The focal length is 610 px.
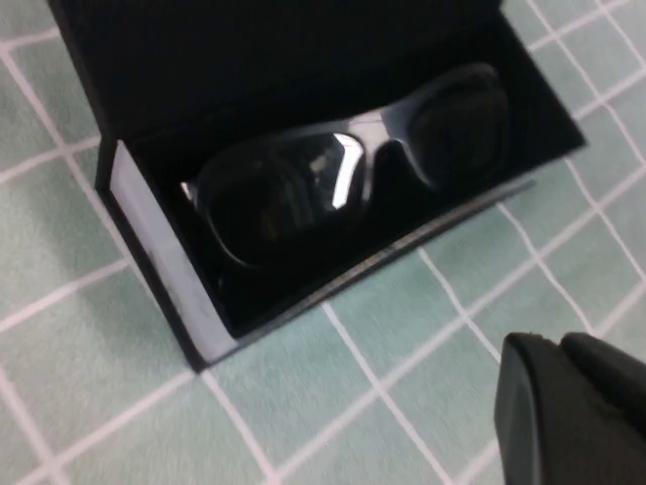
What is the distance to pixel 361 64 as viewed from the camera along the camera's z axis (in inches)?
7.80

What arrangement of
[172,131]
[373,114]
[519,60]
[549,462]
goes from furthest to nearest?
1. [519,60]
2. [373,114]
3. [172,131]
4. [549,462]

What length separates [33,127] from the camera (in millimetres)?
197

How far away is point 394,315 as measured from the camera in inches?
8.68

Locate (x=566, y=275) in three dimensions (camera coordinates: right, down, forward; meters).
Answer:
(0.103, 0.010, 0.256)

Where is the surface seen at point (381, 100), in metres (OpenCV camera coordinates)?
(0.021, -0.052, 0.208)

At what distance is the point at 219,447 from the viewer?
18.3cm

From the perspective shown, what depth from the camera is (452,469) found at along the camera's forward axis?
20.8 centimetres

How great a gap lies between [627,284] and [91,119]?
0.226m

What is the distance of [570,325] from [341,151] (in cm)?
12.7

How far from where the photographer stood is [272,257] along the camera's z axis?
0.176m

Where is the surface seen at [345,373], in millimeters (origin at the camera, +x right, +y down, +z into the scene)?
(9, 41, 206)

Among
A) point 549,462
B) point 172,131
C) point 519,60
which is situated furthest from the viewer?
point 519,60

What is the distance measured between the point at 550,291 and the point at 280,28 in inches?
5.90

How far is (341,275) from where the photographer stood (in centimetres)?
17.9

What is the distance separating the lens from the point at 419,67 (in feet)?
0.701

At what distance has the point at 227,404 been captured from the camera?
188 mm

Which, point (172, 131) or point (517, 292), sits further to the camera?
point (517, 292)

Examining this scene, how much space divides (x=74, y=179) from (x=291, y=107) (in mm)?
73

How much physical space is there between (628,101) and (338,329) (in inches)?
8.08

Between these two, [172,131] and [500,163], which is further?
[500,163]

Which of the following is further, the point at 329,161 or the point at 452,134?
the point at 452,134

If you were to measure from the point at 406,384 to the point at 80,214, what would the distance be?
122mm
